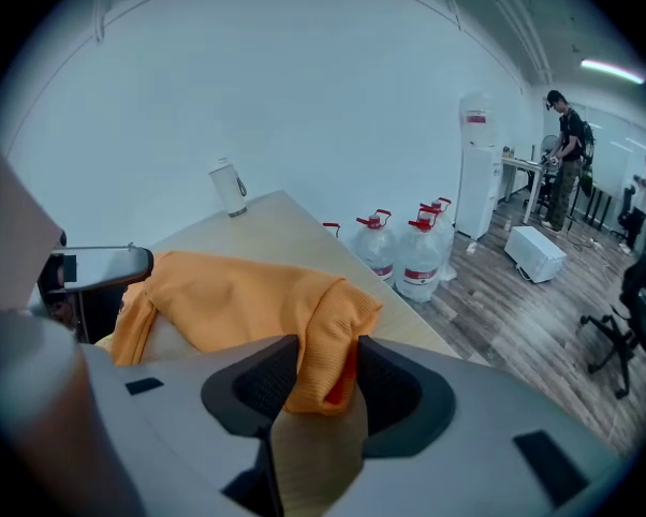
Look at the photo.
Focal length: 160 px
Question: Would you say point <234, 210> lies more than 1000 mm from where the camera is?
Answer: no

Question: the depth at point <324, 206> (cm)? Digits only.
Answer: 87.4

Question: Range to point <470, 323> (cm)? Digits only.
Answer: 70.0

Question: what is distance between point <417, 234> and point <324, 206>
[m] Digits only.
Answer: 0.515

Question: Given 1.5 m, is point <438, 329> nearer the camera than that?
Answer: yes

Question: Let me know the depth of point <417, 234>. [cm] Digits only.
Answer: 74.1

